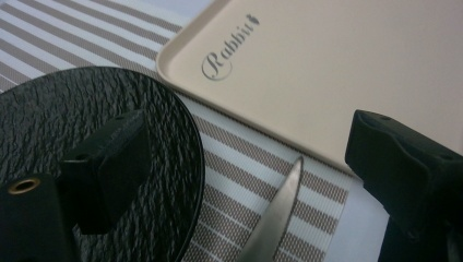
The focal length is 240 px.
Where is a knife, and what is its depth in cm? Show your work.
Position in the image: (275, 214)
Opposite edges: (266, 208), (289, 221)
Apparent size = sqrt((289 - 266)^2 + (221 - 208)^2) = 26 px
Physical size: about 1.7 cm
Depth = focal length * physical size / apparent size = 240 * 1.7 / 26 = 15.7 cm
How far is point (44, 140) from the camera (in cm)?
18.2
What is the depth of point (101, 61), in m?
0.242
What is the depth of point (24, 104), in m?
0.195
